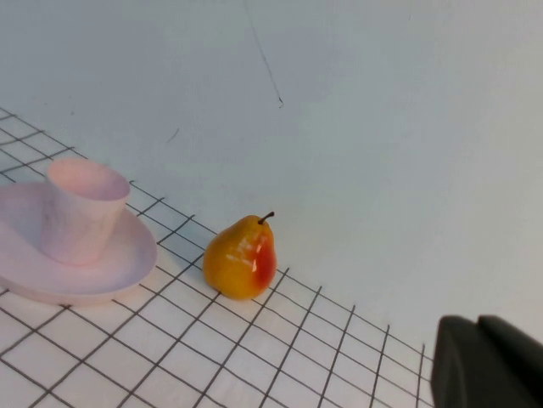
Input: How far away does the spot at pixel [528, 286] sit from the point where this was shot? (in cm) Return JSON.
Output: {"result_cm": 57.7}
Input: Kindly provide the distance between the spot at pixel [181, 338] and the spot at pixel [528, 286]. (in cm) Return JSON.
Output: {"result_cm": 38.6}
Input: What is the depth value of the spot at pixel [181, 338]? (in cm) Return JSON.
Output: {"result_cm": 48.2}
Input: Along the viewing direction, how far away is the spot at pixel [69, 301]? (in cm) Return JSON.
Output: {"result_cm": 45.5}
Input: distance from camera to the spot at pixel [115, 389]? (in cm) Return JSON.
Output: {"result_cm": 40.7}
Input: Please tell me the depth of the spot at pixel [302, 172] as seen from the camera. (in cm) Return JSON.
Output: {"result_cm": 61.4}
